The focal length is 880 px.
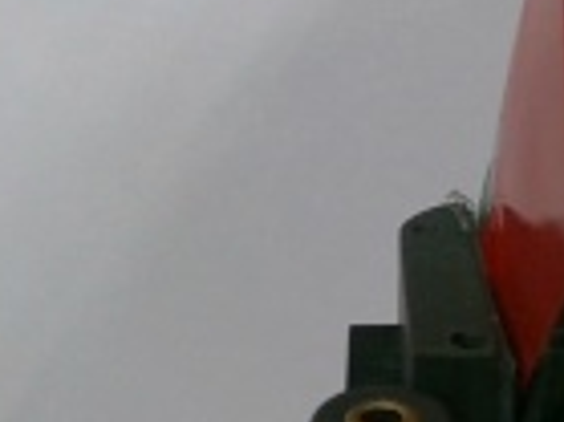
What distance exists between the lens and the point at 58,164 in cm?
27.4

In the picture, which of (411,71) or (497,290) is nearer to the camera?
(497,290)

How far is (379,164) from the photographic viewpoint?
9.88 inches

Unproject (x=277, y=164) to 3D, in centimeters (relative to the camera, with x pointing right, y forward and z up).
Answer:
(0.0, 25.8, 1.3)

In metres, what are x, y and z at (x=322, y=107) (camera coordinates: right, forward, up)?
(0.013, 0.266, 0.031)

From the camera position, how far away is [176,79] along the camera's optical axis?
285mm

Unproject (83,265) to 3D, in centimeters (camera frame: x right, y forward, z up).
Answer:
(-5.4, 25.2, -1.5)

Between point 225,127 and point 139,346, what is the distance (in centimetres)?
7.3

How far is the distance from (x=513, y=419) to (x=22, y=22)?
0.269m

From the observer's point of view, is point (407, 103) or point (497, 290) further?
point (407, 103)

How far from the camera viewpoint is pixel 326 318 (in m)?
0.227

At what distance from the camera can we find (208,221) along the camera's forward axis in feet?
0.826

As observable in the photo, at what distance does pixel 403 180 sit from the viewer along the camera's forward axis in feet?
0.808

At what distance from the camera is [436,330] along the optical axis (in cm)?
8.3

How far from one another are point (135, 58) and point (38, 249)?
0.073m

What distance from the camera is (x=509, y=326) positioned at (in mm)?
88

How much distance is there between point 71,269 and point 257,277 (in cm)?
5.3

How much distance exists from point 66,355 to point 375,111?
11.0cm

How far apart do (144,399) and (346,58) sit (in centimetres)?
12.0

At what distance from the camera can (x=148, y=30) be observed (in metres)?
0.298
